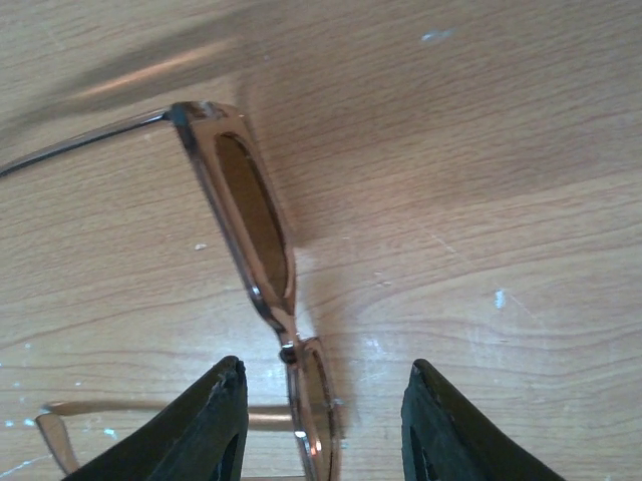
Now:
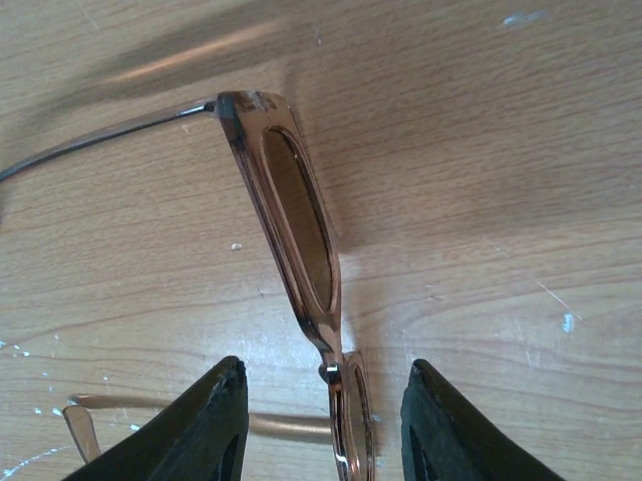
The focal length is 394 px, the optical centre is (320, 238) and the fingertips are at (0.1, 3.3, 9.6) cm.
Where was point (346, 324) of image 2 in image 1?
[305, 314]
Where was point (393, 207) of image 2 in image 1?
[340, 203]
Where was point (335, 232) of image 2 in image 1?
[290, 229]
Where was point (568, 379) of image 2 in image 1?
[504, 351]
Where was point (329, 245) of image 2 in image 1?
[284, 240]
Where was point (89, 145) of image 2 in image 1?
[54, 155]
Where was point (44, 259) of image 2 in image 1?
[14, 268]
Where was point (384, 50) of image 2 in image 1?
[323, 64]
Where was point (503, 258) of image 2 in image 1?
[439, 244]
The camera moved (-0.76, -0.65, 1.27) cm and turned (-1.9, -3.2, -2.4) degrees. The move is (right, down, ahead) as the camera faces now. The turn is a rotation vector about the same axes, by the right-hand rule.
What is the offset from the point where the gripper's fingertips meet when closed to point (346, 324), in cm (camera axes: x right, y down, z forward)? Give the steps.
Same point in image 1: (305, 314)
Lens distortion: small
Without the rotation = (305, 314) rotated by (1.9, 3.2, 2.4) degrees = (324, 300)
Parallax in y = 300 − 324 = -24 px
Pixels from centre = 300 − 238 = 62 px
Depth = (focal length × move down − pixels from centre × move ahead) / parallax = (394 × (-0.65) − 62 × 1.27) / (-24) = (-256.1 − 78.74) / (-24) = -334.84 / (-24) = 14.0 cm
Right of the camera = (x − centre x) × depth / focal length = (346 − 320) × 14.0 / 394 = 0.9 cm
Down from the camera = (y − centre y) × depth / focal length = (324 − 238) × 14.0 / 394 = 3.1 cm
Offset = (right, down, depth) − fingertips = (0.9, 3.1, 14.0) − (0.1, 3.3, 9.6) = (0.8, -0.2, 4.4) cm
Would the fingertips close on that exact spot? no
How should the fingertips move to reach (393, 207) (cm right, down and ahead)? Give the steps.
Same point in image 1: (340, 203)
Lens distortion: small
Without the rotation = (340, 203) rotated by (1.9, 3.2, 2.4) degrees = (364, 191)
Parallax in x = 364 − 393 = -29 px
Pixels from centre = 364 − 320 = 44 px
Depth = (focal length × move right − pixels from centre × move ahead) / parallax = (394 × (-0.76) − 44 × 1.27) / (-29) = (-299.44 − 55.88) / (-29) = -355.32 / (-29) = 12.3 cm
Right of the camera = (x − centre x) × depth / focal length = (393 − 320) × 12.3 / 394 = 2.3 cm
Down from the camera = (y − centre y) × depth / focal length = (207 − 238) × 12.3 / 394 = -1.0 cm
Offset = (right, down, depth) − fingertips = (2.3, -1.0, 12.3) − (0.1, 3.3, 9.6) = (2.2, -4.3, 2.7) cm
Would the fingertips close on that exact spot? no
